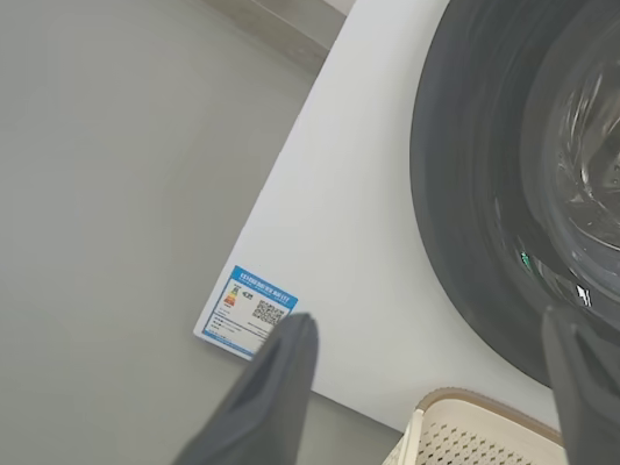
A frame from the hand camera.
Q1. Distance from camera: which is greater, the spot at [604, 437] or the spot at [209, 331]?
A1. The spot at [209, 331].

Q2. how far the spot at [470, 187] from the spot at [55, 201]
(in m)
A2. 0.502 m.

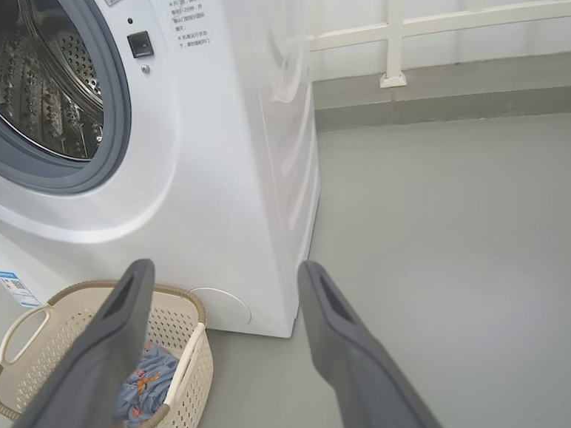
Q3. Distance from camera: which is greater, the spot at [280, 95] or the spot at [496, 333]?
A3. The spot at [496, 333].

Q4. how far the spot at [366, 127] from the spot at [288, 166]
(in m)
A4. 0.700 m.

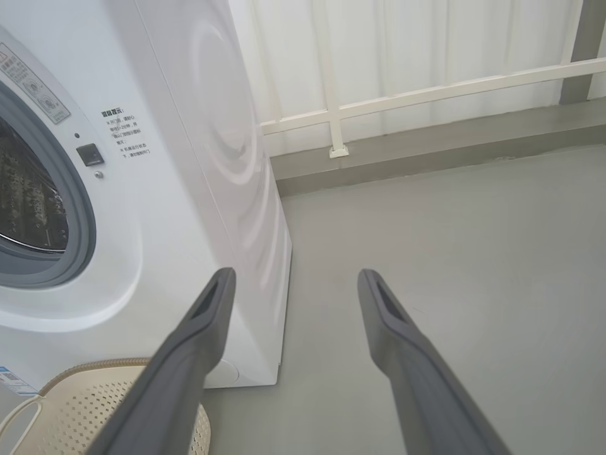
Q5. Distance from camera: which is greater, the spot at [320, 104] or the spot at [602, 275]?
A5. The spot at [320, 104].

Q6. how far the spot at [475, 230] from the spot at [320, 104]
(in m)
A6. 0.727 m.

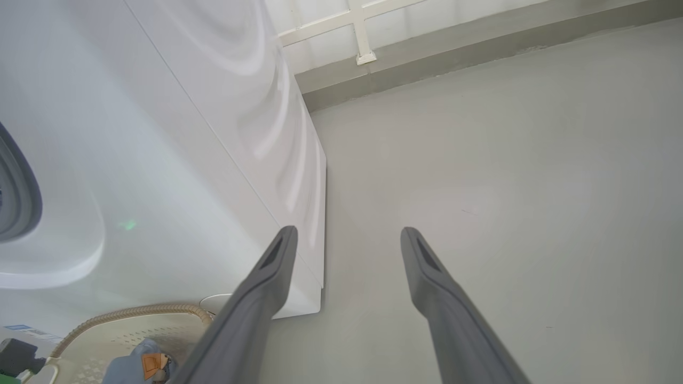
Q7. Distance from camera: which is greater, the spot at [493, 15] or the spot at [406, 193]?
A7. The spot at [493, 15].

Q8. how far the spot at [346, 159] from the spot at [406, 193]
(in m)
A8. 0.224 m.

